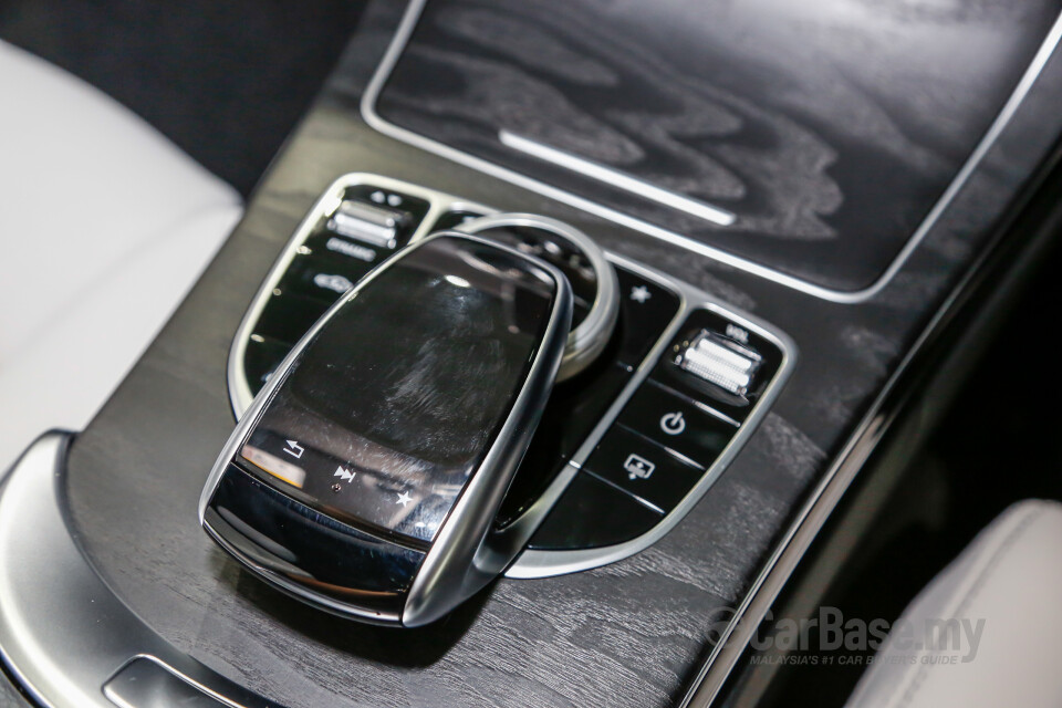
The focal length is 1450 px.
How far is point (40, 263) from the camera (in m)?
0.467
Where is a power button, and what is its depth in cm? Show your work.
Pixel: (677, 423)
Edge pixels: (630, 402), (726, 445)
Span in pixels = √((726 − 630)² + (445 − 402)²) = 105 px
Physical span ≈ 3.0 cm
Distance from the camera = focal length × physical span / span in pixels = 1450 × 3.0 / 105 = 41.4 cm
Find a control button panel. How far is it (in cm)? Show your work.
Pixel: (584, 423)
Edge pixels: (266, 285), (735, 454)
Span in pixels = √((735 − 266)² + (454 − 285)²) = 499 px
Physical span ≈ 14.2 cm
Distance from the camera = focal length × physical span / span in pixels = 1450 × 14.2 / 499 = 41.3 cm
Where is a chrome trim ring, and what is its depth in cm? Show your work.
Pixel: (603, 300)
Edge pixels: (523, 214), (605, 344)
Span in pixels = √((605 − 523)² + (344 − 214)²) = 154 px
Physical span ≈ 4.3 cm
Distance from the camera = focal length × physical span / span in pixels = 1450 × 4.3 / 154 = 40.5 cm
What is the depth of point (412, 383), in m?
0.364
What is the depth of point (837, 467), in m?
0.400
